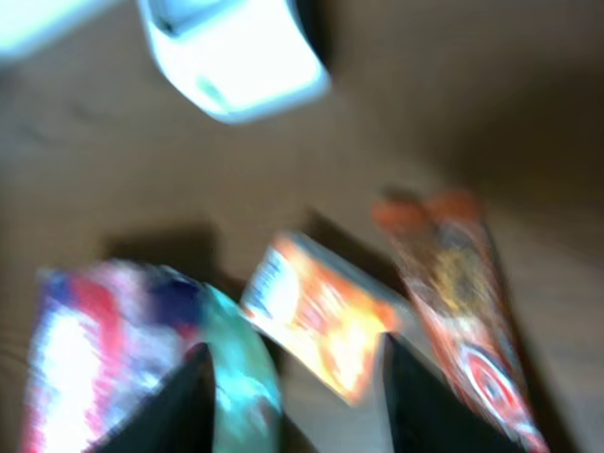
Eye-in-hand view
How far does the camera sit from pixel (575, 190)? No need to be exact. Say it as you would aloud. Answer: Nineteen centimetres.
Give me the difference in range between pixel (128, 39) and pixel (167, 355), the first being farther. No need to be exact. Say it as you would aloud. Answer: Thirteen centimetres.
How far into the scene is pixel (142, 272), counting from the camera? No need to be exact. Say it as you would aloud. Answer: Twenty-four centimetres.
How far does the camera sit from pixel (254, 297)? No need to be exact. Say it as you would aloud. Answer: Twenty-two centimetres.
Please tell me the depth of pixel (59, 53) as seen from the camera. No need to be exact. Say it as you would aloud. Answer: Forty centimetres.
